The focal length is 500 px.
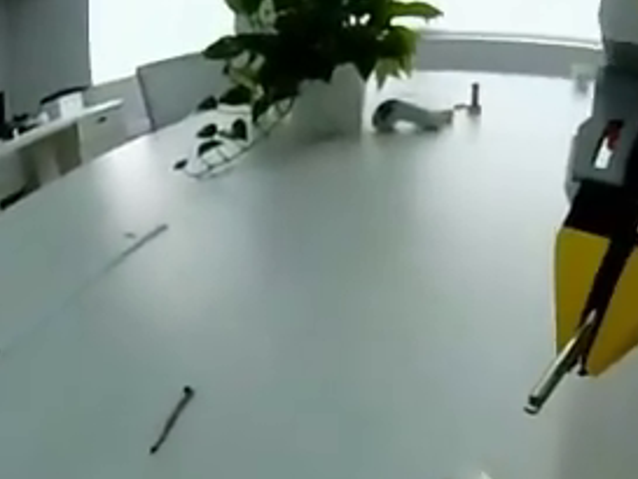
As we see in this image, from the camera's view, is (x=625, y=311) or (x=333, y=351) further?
(x=333, y=351)

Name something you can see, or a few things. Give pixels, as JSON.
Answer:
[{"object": "cotter pin", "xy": [552, 379]}]

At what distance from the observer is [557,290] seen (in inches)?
5.99

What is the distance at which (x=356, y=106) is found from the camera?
34.48 inches

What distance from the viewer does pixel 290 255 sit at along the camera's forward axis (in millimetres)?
443

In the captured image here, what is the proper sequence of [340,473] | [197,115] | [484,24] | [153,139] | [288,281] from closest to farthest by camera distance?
[340,473]
[288,281]
[153,139]
[197,115]
[484,24]

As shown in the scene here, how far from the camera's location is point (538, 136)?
2.543ft

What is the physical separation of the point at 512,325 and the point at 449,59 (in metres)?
2.325

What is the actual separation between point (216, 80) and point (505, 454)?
5.871 feet

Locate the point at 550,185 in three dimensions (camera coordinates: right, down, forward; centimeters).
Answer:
(27.0, -7.0, 54.4)

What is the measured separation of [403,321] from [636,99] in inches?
8.20

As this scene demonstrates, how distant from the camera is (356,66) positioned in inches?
30.15

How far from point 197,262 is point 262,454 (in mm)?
257

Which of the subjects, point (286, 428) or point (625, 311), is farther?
point (286, 428)

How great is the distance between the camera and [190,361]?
0.323 meters

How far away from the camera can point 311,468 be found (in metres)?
0.223

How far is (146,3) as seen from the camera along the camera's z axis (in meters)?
3.407

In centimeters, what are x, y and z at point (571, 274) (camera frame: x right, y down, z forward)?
(8.5, 1.1, 15.2)
